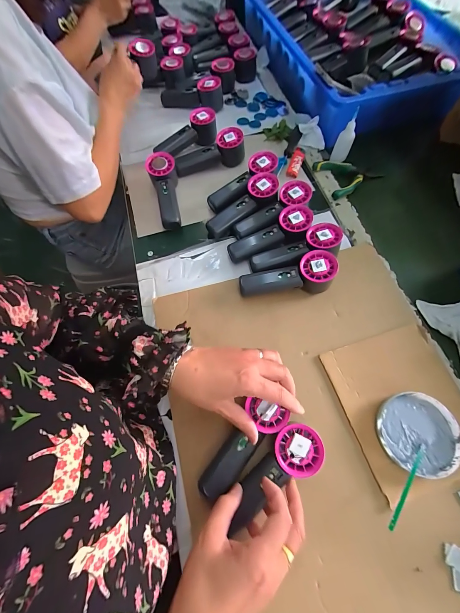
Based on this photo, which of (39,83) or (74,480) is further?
(39,83)

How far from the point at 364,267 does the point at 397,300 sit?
3.07 inches

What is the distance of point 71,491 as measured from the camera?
163 millimetres

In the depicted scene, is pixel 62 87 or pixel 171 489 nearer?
pixel 171 489

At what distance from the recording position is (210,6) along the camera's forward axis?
76.7 centimetres

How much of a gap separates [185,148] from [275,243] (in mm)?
342

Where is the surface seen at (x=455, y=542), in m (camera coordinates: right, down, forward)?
(0.270, 0.283, 0.309)

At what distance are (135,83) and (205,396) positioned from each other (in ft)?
2.029

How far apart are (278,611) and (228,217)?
553 millimetres

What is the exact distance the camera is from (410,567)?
0.305m

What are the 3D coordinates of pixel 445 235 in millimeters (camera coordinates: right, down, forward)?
(588, -194, 703)

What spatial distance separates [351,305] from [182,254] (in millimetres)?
315

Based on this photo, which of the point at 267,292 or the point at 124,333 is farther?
the point at 267,292

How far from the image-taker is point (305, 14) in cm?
68.0

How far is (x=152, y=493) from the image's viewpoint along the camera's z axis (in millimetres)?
268

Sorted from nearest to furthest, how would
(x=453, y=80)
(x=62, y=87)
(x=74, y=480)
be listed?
(x=74, y=480) < (x=62, y=87) < (x=453, y=80)

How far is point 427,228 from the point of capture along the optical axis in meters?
0.718

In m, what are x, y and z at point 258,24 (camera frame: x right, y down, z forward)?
(0.079, -0.786, 0.719)

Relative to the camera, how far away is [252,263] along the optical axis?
444 millimetres

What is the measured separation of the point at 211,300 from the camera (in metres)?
0.449

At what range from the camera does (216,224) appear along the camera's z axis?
482mm

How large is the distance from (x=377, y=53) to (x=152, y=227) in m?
0.682

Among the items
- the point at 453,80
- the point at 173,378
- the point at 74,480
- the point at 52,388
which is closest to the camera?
the point at 74,480
